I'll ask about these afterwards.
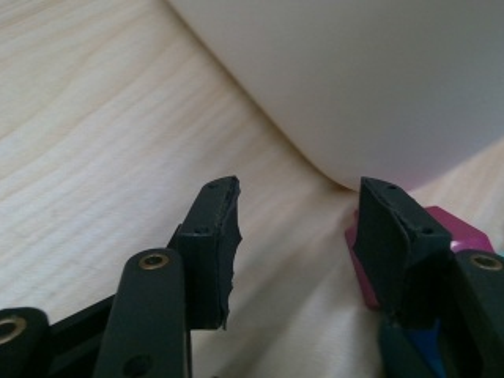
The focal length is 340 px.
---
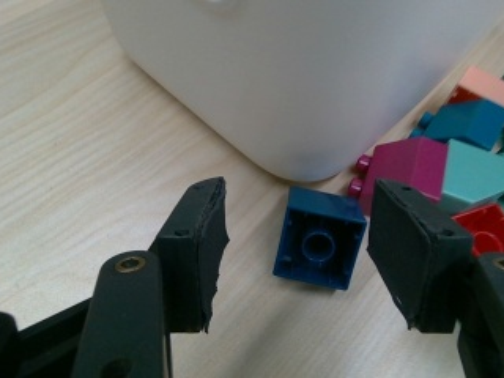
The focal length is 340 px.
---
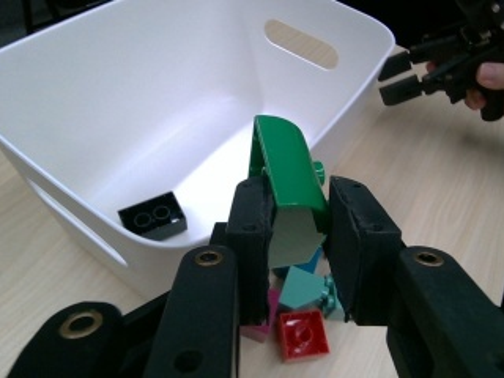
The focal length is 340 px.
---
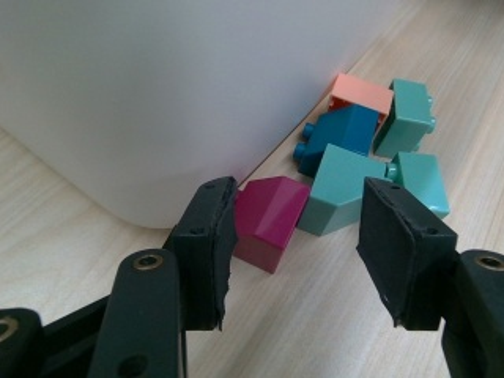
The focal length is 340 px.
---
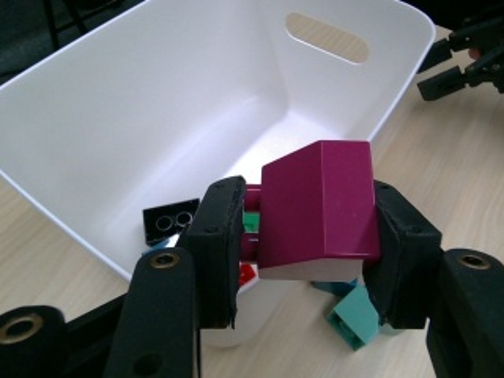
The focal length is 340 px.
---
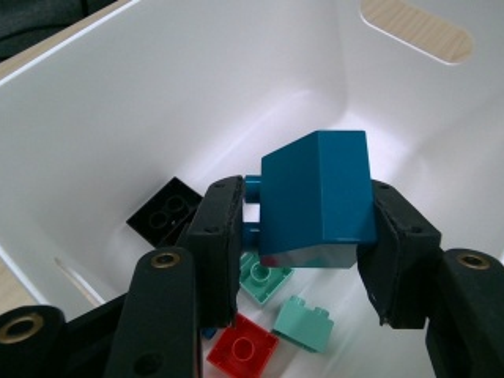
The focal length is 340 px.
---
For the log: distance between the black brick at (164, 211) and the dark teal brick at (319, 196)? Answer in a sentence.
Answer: Measured in 3D, the distance from the black brick at (164, 211) to the dark teal brick at (319, 196) is 6.8 inches.
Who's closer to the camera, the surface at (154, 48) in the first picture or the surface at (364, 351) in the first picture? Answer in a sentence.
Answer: Between the surface at (154, 48) in the first picture and the surface at (364, 351) in the first picture, the one closer to the camera is the surface at (364, 351) in the first picture.
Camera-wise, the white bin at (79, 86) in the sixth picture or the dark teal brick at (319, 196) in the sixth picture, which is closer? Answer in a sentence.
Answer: Comparing the white bin at (79, 86) in the sixth picture with the dark teal brick at (319, 196) in the sixth picture, the nearer to the camera is the dark teal brick.
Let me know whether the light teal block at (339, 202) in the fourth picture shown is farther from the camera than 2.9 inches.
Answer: Yes
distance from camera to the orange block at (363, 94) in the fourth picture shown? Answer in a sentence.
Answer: The orange block at (363, 94) in the fourth picture shown is at a depth of 7.0 inches.
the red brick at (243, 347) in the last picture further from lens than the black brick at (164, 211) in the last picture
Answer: No
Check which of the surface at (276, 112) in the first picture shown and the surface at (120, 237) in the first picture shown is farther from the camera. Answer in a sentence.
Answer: Between the surface at (276, 112) in the first picture shown and the surface at (120, 237) in the first picture shown, the object deeper in the scene is the surface at (276, 112) in the first picture shown.
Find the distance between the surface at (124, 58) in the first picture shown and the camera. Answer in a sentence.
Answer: The estimated depth of the surface at (124, 58) in the first picture shown from the camera is 6.0 inches.
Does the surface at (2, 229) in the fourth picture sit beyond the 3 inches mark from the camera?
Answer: Yes
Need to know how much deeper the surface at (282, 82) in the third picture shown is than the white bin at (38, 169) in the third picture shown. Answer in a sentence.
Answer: Behind the white bin at (38, 169) in the third picture shown, at a greater camera distance, sits the surface at (282, 82) in the third picture shown, by 8.2 inches.
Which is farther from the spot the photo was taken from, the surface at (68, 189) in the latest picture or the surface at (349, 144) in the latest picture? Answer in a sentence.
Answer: Comparing the surface at (349, 144) in the latest picture and the surface at (68, 189) in the latest picture, the more distant object is the surface at (68, 189) in the latest picture.
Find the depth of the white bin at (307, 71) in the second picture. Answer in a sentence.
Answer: The camera is separated from the white bin at (307, 71) in the second picture by 4.1 inches.
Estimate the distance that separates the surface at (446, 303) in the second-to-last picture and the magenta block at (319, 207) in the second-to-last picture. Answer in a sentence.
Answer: A string stretched from the surface at (446, 303) in the second-to-last picture to the magenta block at (319, 207) in the second-to-last picture would measure 1.4 inches.
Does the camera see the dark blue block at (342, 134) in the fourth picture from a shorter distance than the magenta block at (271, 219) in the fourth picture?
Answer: No
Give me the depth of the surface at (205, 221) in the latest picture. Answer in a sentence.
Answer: The estimated depth of the surface at (205, 221) in the latest picture from the camera is 3.2 inches.
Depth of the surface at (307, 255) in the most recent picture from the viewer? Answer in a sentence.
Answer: The distance between the lens and the surface at (307, 255) in the most recent picture is 3.7 inches.
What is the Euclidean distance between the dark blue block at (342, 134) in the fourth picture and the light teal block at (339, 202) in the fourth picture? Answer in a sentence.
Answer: Going straight from the dark blue block at (342, 134) in the fourth picture to the light teal block at (339, 202) in the fourth picture covers 1.6 inches.
